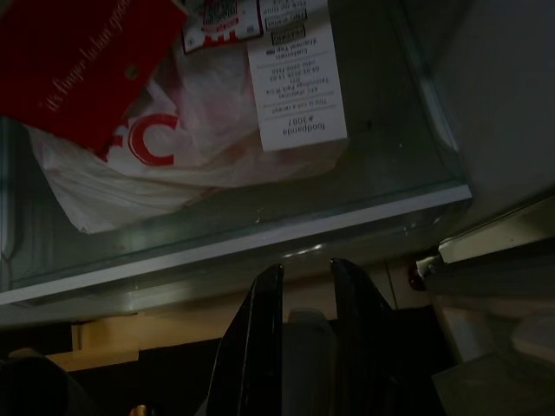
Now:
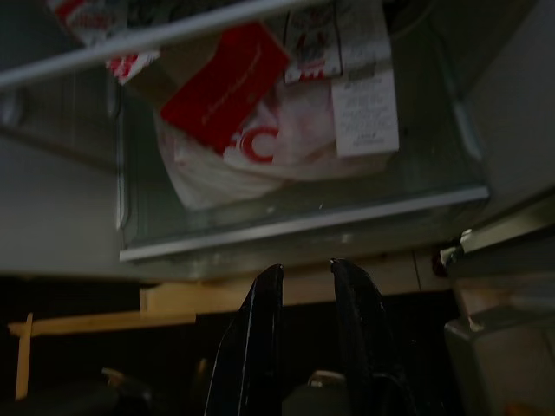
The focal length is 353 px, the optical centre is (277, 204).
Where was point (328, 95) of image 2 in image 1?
[245, 67]
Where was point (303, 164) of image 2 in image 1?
[221, 165]
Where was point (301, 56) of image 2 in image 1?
[208, 16]
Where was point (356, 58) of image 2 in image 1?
[281, 12]
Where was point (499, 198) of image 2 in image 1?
[484, 200]
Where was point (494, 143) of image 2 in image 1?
[475, 127]
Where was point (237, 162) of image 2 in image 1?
[128, 166]
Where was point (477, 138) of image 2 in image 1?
[452, 123]
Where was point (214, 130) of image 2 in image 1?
[82, 121]
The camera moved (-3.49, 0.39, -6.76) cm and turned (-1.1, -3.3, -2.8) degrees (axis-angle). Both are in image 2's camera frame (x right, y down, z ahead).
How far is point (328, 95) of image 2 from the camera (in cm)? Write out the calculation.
In image 1: (245, 67)
Lens distortion: small
Corrected for the turn = (245, 67) rotated by (1.1, 3.3, 2.8) degrees = (272, 59)
Parallax in x = 272 - 328 = -56 px
Pixels from centre = 272 - 277 = -5 px
Depth = (focal length · move right - pixels from centre · move ahead) / parallax = (353 · (-3.49) - (-5) · (-6.76)) / (-56) = (-1231.97 - 33.8) / (-56) = -1265.77 / (-56) = 22.6 cm
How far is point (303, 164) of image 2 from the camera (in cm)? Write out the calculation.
In image 1: (221, 165)
Lens distortion: small
Corrected for the turn = (221, 165) rotated by (1.1, 3.3, 2.8) degrees = (244, 156)
Parallax in x = 244 - 303 = -59 px
Pixels from centre = 244 - 277 = -33 px
Depth = (focal length · move right - pixels from centre · move ahead) / parallax = (353 · (-3.49) - (-33) · (-6.76)) / (-59) = (-1231.97 - 223.08) / (-59) = -1455.05 / (-59) = 24.7 cm
